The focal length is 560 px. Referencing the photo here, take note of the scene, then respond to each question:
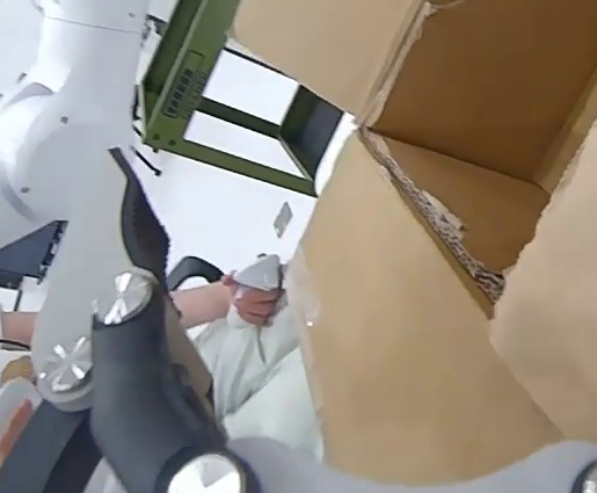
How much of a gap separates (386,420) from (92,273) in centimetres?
18.1

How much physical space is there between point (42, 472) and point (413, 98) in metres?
0.286

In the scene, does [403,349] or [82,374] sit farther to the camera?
[403,349]

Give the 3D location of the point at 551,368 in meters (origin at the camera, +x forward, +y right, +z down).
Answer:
(0.171, 0.077, 0.040)

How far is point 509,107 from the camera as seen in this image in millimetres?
348

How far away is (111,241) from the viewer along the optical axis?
10.5 centimetres

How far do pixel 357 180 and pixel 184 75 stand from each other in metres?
0.608

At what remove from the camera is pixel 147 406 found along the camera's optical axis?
0.259ft

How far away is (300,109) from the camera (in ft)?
3.840

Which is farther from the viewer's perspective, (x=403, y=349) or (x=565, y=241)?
(x=403, y=349)

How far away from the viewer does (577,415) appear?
0.534 feet

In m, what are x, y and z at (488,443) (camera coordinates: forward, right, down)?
(0.196, 0.064, 0.068)

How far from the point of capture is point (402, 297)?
0.260 meters

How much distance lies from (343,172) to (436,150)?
2.55 inches

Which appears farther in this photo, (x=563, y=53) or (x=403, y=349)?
(x=563, y=53)

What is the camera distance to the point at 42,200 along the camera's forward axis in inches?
20.00

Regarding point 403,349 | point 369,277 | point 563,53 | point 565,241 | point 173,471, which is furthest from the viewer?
point 563,53

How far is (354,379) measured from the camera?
0.284m

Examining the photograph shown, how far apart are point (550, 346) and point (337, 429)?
0.139 metres

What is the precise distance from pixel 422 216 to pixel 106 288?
0.189 meters

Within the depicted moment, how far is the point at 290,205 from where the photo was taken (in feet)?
7.964

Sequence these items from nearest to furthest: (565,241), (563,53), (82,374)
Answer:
(82,374), (565,241), (563,53)

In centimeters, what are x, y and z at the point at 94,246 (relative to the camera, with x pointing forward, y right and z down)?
(10.6, -3.4, -0.1)
